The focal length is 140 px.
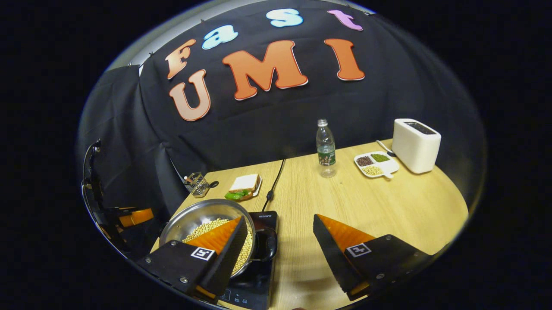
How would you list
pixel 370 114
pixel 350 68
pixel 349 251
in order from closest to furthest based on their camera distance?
pixel 349 251
pixel 350 68
pixel 370 114

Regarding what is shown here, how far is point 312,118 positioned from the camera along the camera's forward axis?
64.6 centimetres

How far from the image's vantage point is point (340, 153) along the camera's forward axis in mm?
594

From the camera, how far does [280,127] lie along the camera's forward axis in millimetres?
683

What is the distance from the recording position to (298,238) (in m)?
0.283

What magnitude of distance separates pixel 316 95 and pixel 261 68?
1.006ft

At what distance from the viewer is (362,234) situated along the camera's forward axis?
3.41 inches

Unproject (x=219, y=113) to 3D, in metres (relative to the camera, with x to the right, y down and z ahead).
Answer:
(-0.309, -0.274, 0.663)

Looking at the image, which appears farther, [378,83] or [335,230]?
[378,83]

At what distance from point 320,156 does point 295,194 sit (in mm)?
168

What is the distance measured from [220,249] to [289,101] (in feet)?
2.193

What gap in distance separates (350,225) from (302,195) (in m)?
0.192

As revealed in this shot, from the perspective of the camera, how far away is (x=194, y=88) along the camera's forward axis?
1.932 feet

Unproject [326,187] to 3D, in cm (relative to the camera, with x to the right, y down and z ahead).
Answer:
(16.1, 11.0, 42.6)

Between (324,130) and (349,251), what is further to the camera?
(324,130)

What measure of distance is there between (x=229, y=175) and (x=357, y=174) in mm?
564

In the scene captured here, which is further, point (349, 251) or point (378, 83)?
point (378, 83)

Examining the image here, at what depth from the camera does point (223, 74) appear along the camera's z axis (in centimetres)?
55.3

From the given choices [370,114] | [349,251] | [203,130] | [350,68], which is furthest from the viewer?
[203,130]

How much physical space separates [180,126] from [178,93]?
0.251m

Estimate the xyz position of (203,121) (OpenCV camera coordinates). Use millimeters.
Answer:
(-422, -243, 690)

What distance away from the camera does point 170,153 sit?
0.771 meters

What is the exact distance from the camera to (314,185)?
1.487ft
